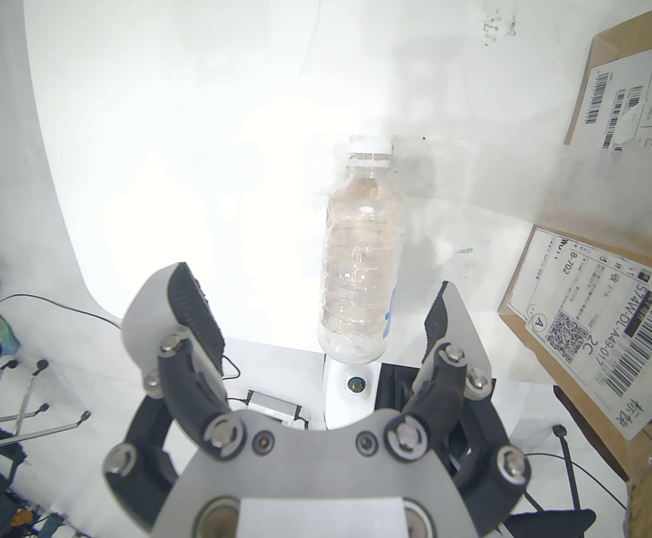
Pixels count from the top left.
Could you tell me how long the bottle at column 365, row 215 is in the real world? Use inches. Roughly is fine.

Roughly 7 in at its longest.

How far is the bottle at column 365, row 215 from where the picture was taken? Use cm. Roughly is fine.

About 17 cm from the camera.

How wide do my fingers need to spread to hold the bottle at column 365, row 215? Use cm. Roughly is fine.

About 6 cm across.

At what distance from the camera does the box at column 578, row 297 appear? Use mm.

About 159 mm from the camera.

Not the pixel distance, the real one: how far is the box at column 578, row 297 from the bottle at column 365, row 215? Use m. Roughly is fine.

The distance is about 0.16 m.

